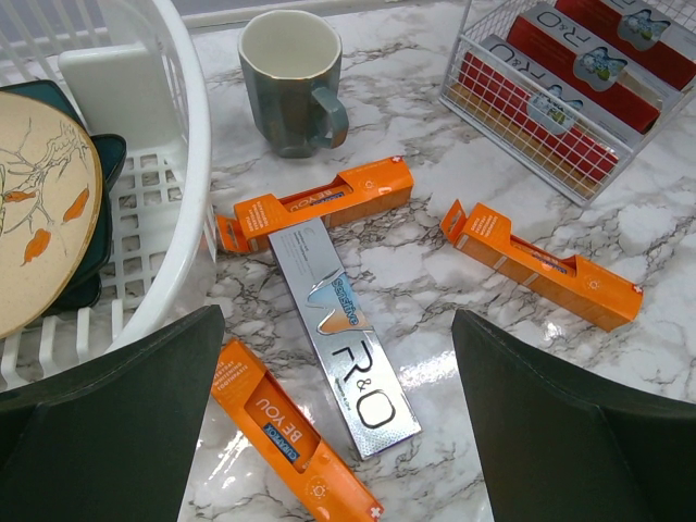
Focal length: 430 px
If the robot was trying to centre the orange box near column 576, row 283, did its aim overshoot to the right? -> No.
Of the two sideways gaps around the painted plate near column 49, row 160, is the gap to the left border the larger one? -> No.
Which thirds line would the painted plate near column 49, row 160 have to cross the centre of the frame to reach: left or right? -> Right.
